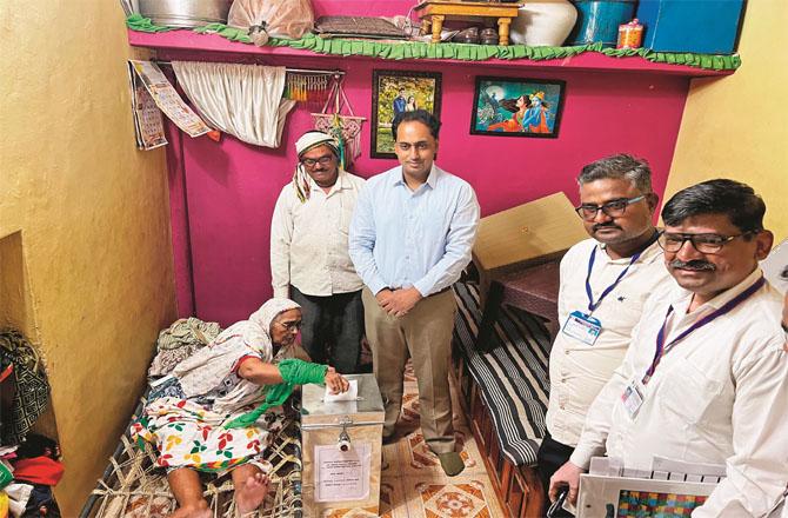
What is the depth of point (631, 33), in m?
2.71
